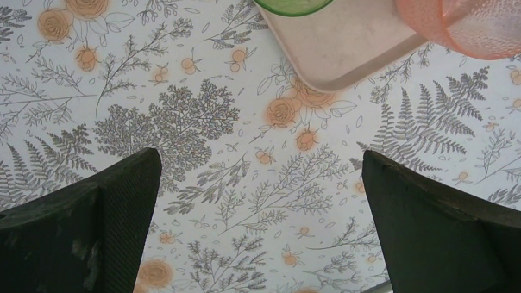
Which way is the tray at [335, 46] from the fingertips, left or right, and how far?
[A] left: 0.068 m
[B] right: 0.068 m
B
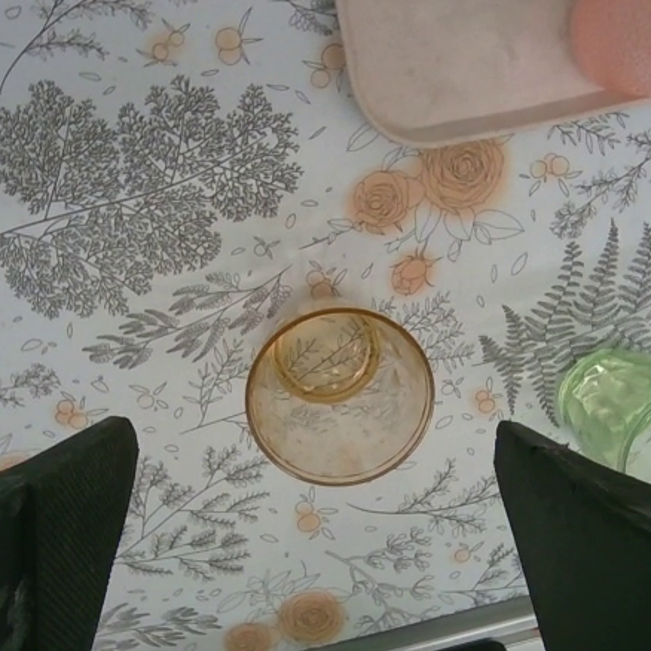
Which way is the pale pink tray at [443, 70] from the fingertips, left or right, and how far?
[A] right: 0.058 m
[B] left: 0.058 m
A
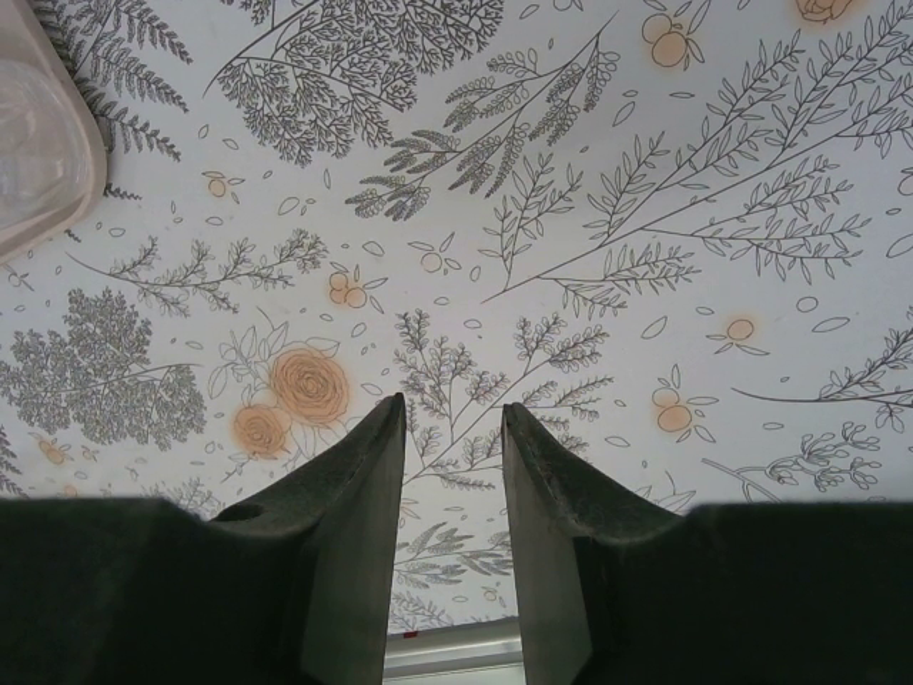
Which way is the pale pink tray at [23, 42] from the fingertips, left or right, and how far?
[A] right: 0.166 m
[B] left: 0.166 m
B
